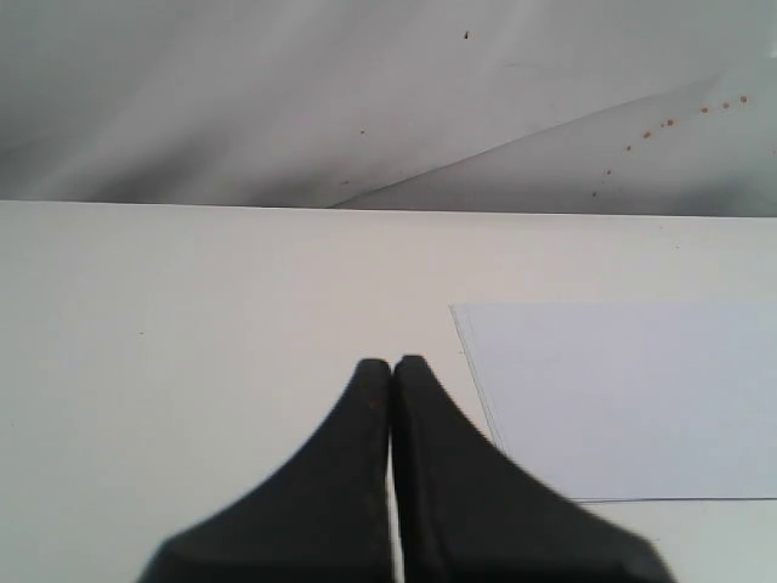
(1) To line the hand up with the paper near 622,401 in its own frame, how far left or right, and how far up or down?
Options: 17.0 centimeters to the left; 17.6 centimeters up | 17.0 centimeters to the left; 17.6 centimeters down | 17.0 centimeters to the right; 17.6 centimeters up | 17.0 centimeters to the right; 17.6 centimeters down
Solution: 17.0 centimeters to the right; 17.6 centimeters down
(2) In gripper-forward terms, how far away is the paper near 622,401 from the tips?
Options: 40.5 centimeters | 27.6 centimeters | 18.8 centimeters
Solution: 27.6 centimeters
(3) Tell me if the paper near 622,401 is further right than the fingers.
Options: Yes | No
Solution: Yes
